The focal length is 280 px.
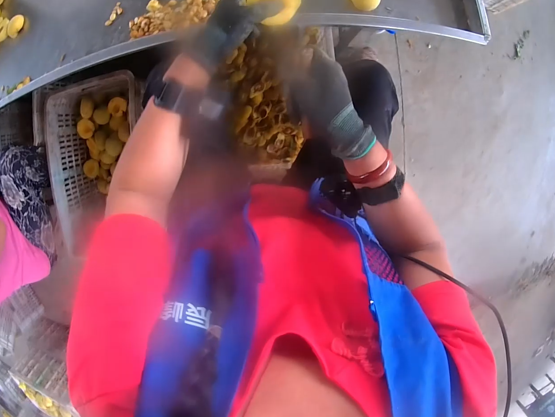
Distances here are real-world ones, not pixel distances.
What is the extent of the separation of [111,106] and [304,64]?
2.470 ft

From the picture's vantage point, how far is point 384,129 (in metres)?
0.431

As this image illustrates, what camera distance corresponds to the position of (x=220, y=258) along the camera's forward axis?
237mm

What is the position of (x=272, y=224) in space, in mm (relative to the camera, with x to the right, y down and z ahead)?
(-6, 20, 341)

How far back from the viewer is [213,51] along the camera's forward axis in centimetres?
28.2

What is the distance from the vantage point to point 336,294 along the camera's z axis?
252 millimetres

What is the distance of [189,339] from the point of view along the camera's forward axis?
0.557ft

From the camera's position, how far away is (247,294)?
210 mm

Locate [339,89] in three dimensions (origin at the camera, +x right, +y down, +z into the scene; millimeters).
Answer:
(68, -132, 279)

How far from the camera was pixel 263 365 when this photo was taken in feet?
0.547

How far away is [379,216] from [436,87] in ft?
2.581

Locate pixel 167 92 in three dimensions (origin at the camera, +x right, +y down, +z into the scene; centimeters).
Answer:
(-13.5, -13.7, 29.1)

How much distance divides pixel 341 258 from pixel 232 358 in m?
0.171

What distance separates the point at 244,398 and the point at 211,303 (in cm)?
7.8

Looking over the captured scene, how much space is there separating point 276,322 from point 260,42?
2.213ft

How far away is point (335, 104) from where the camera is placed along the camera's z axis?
0.285 m

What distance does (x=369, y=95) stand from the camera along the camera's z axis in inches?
15.17
